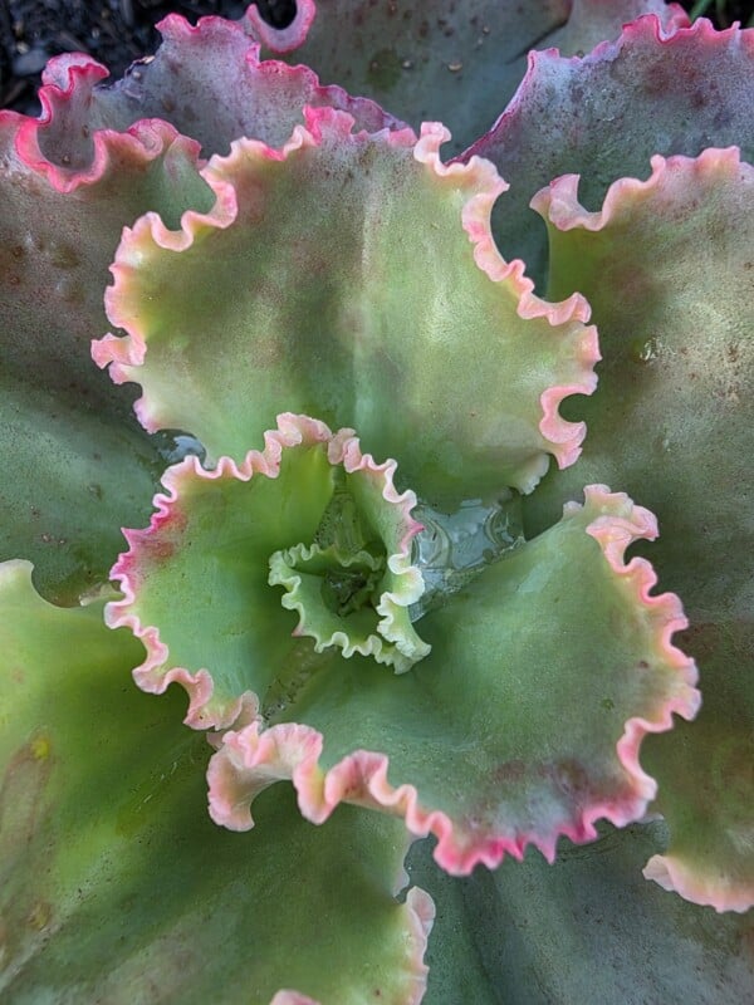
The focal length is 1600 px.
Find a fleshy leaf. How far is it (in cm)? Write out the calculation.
Pixel: (351, 312)
Opposite edges: (121, 248), (592, 380)
Size in pixels = sqrt((592 - 121)^2 + (380 - 248)^2) = 489 px
True size ≈ 10.0 cm
Depth = focal length * true size / size in pixels = 1600 * 10.0 / 489 = 32.7 cm
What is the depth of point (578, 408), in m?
0.351
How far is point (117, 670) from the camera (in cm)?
33.5
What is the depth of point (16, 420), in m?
0.366
